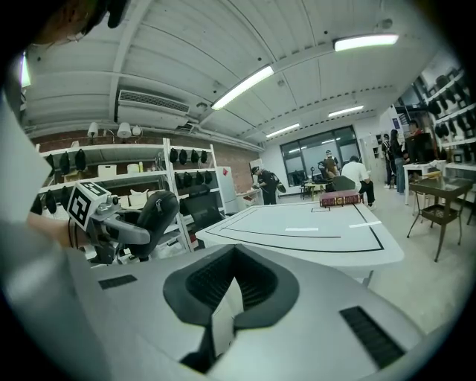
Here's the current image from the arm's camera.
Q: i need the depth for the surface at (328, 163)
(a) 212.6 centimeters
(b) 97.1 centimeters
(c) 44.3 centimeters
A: a
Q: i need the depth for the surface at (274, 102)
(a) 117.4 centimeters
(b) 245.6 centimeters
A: b
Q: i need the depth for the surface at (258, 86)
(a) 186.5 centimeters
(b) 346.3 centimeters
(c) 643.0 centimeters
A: a
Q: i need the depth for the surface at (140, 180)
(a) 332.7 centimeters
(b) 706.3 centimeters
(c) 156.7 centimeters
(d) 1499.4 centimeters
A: c
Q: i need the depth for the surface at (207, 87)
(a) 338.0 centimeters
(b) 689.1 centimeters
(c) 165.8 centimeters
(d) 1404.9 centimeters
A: c
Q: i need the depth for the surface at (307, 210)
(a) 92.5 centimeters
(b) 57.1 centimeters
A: b
